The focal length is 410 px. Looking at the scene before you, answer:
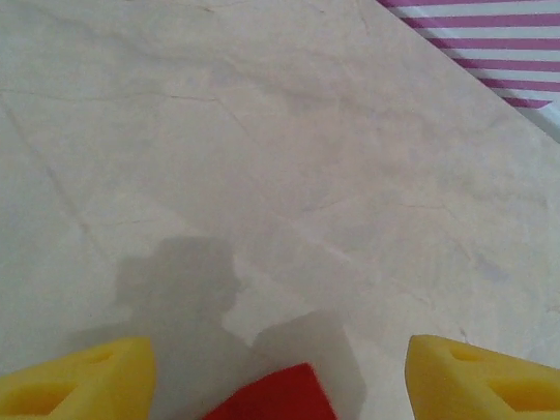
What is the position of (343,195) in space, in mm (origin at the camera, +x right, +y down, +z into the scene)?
(20, -5, 127)

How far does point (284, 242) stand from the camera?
12.0 cm

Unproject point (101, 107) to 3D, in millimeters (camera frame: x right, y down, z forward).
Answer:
(-50, -29, 114)

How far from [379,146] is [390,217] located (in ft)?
0.078

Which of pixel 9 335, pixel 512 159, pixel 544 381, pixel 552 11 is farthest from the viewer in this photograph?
pixel 512 159

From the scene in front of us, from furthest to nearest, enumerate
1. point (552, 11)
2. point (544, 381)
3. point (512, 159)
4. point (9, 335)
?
point (512, 159)
point (552, 11)
point (9, 335)
point (544, 381)

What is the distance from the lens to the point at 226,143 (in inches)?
4.75

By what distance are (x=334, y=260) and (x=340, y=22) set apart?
80 mm

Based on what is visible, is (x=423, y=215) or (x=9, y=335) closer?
(x=9, y=335)

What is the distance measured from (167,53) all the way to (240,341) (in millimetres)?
87

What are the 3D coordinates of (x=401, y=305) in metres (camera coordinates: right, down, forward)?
(0.037, 0.029, 0.126)

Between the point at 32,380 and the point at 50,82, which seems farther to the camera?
the point at 50,82

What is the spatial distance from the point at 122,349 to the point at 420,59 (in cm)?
13.0

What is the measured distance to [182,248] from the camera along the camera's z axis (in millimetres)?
113

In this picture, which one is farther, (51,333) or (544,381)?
(51,333)

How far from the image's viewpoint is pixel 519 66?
5.62 inches

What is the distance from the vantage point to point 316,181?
0.126 metres

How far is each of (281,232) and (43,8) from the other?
94 millimetres

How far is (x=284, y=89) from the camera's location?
128mm

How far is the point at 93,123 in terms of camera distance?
0.112 m

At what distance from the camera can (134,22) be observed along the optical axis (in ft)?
0.393

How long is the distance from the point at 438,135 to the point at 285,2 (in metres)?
0.068

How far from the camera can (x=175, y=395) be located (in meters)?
0.107
